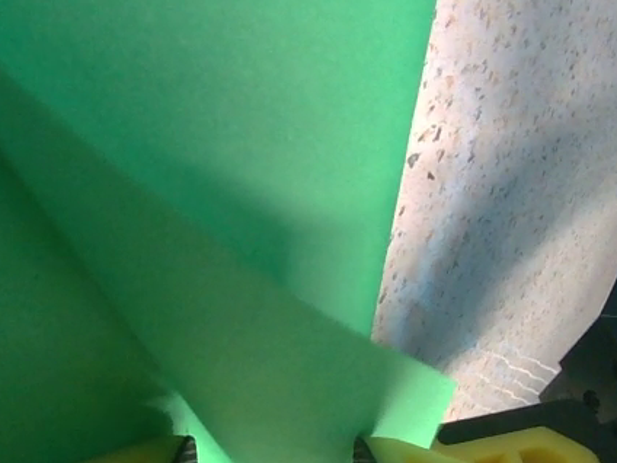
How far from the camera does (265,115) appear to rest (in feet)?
0.260

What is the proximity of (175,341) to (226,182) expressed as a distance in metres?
0.023

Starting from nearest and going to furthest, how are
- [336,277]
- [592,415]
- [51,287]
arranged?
1. [51,287]
2. [336,277]
3. [592,415]

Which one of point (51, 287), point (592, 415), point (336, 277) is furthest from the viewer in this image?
point (592, 415)

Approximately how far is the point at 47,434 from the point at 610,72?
23.2 centimetres

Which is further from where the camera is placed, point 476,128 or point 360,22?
point 476,128

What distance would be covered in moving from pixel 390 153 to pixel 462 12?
1.26 inches

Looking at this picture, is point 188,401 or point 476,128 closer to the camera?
point 188,401

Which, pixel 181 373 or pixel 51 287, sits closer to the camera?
pixel 51 287

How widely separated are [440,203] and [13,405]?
10.8cm

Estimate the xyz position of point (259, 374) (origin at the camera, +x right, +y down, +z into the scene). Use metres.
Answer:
(-0.008, 0.023, 0.088)

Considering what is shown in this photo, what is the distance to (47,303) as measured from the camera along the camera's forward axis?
0.062 m

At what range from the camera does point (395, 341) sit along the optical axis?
15.6cm

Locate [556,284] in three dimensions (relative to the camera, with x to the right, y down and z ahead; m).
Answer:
(0.133, 0.029, 0.314)

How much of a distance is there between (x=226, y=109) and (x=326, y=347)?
0.140 feet

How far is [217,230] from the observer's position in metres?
0.080

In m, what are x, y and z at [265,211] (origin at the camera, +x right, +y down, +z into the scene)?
(-0.007, -0.003, 0.087)

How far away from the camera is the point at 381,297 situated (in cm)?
13.8

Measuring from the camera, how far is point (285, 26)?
76mm

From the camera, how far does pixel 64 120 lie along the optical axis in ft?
0.184

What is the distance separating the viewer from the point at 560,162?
0.221 metres

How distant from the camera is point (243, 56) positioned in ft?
0.237

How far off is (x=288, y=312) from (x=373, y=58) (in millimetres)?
43
